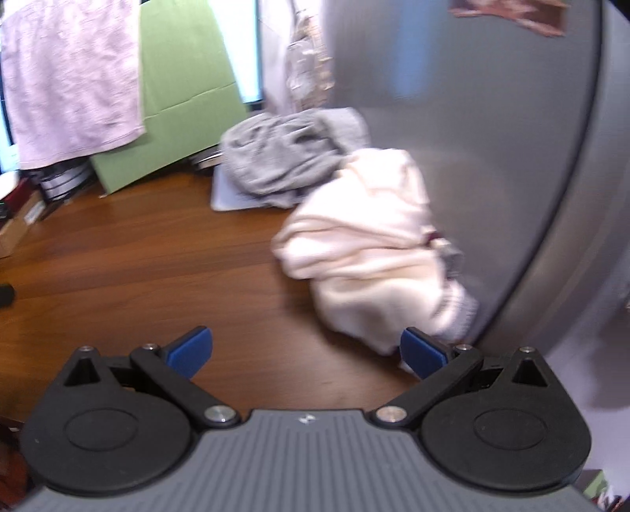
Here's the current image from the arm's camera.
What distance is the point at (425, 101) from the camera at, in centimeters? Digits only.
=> 24.2
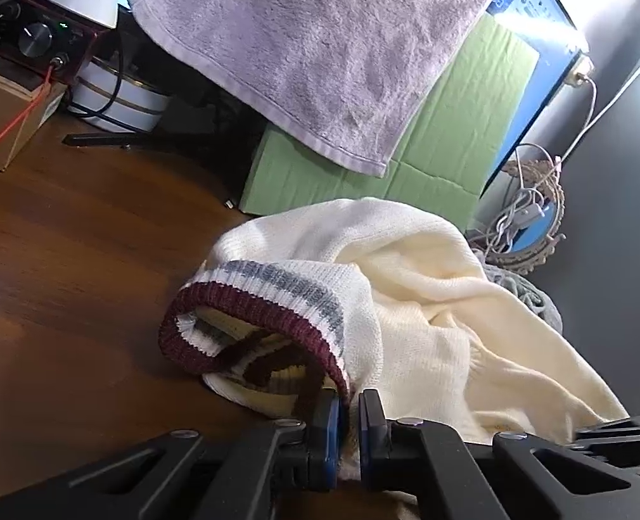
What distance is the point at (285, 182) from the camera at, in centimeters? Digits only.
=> 45.3
